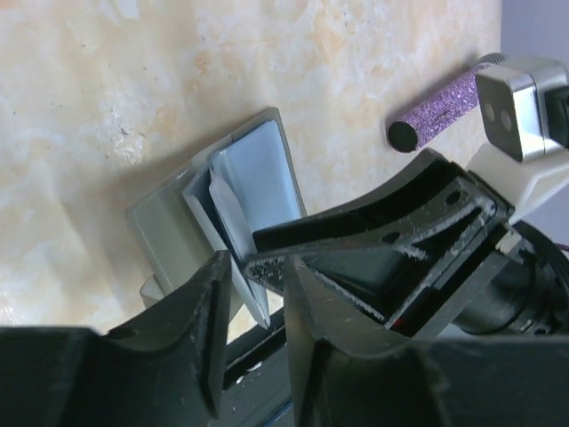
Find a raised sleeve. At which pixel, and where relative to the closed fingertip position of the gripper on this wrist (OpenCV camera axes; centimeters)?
(227,209), offset (-1.9, -2.1, 5.7)

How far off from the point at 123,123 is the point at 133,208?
52 mm

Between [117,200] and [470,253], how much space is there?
19.3 centimetres

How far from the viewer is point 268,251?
21.1cm

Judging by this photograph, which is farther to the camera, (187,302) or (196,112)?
(196,112)

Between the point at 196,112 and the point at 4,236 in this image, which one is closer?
the point at 4,236

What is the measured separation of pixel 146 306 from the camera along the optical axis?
241 millimetres

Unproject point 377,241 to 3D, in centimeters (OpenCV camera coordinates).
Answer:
(4.5, 1.4, 19.2)

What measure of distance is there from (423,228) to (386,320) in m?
0.053

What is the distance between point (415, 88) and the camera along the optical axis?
44.0 centimetres

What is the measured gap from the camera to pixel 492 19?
55.3 cm

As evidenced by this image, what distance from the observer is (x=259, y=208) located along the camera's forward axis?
0.277 metres

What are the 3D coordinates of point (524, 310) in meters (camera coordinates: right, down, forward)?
(0.123, 0.050, 0.206)

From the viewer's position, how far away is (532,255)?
8.32 inches

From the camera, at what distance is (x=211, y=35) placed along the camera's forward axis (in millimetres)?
253

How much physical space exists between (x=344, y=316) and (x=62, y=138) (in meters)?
0.186

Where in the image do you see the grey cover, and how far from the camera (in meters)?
[160, 228], 0.216 meters

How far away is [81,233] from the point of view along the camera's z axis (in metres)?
0.213

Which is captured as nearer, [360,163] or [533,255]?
[533,255]
